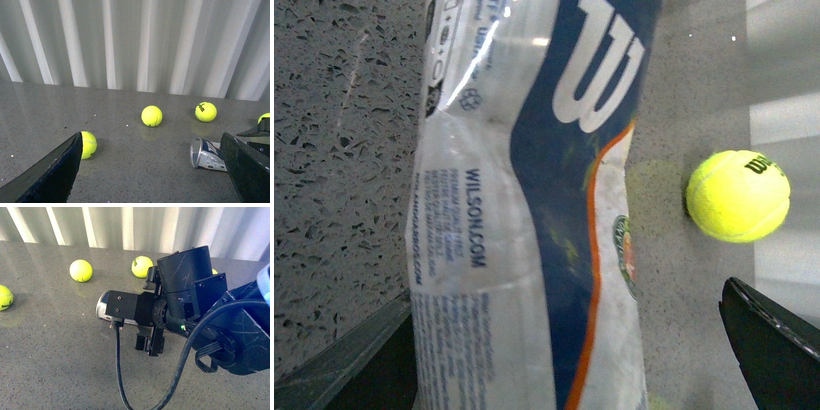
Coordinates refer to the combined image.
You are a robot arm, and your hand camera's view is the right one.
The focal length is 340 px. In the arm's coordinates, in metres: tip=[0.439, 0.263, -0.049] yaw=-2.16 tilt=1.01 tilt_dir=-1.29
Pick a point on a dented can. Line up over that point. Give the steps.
Dented can: pixel (531, 214)
Spot straight below the gripper: (574, 285)
Offset right in the image: about -0.030 m
Offset up in the image: about 0.016 m
Image right, in the arm's axes = (cos(yaw), sin(yaw)) = (cos(-2.16), sin(-2.16)) = (-0.556, -0.831)
Image up, in the arm's axes = (-sin(yaw), cos(yaw)) = (0.831, -0.556)
Move = offset right * image right + offset up * image up = -0.030 * (-0.556, -0.831) + 0.016 * (0.831, -0.556) = (0.030, 0.016) m
Goal = tip + move = (0.439, 0.263) + (0.030, 0.016) = (0.469, 0.279) m
Distance to move = sqrt(0.030^2 + 0.016^2) = 0.034 m
Lined up before the move (within 0.02 m)? 0.034 >= 0.02, so no
